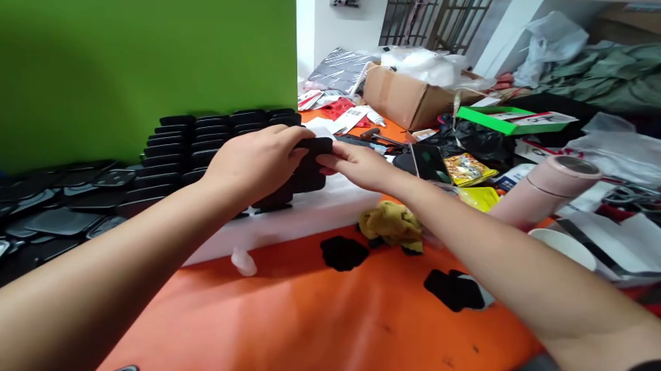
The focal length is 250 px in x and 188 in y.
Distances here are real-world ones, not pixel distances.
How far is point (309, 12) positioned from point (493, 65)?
1603 millimetres

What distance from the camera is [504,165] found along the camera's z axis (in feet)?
2.126

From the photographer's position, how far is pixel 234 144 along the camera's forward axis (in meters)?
0.233

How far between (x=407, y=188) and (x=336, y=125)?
1.845 ft

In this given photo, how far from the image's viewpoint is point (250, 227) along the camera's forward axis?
0.382 meters

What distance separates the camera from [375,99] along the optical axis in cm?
84.4

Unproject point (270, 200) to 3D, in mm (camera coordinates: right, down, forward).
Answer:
(-86, 27, 360)

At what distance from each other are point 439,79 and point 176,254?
2.636 feet

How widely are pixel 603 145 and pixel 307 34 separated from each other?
47.20 inches

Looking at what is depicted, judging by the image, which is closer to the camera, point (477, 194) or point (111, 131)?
point (111, 131)

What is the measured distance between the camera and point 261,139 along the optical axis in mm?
224

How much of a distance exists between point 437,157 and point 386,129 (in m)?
0.203

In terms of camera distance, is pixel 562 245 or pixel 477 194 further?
pixel 477 194

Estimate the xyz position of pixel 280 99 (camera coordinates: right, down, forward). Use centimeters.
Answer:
(-10.0, -22.8, 45.4)

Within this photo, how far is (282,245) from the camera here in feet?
1.576

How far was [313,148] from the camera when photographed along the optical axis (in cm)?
29.9

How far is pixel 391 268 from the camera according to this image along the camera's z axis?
0.459 meters

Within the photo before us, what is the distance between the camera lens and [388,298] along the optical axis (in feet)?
1.398

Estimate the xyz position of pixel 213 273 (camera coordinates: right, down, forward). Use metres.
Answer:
(-0.189, 0.182, 0.434)

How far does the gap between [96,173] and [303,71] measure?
39.35 inches
